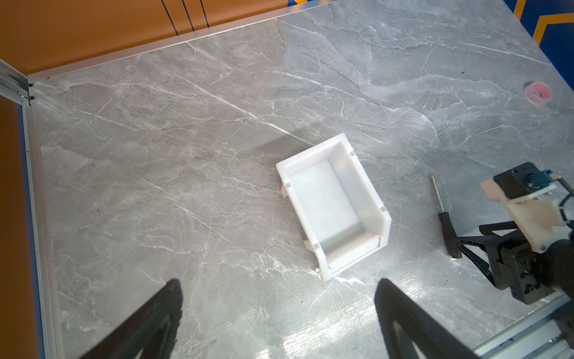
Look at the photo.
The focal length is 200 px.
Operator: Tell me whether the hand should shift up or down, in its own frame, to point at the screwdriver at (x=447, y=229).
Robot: Down.
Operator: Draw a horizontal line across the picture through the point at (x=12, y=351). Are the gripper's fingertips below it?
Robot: No.
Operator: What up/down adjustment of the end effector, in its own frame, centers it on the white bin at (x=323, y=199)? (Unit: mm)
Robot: Down 112 millimeters.
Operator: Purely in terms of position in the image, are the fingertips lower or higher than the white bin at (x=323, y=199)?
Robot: Lower.
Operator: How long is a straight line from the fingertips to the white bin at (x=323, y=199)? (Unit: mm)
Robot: 282 millimeters.
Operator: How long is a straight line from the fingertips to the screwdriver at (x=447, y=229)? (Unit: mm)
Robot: 396 millimeters.
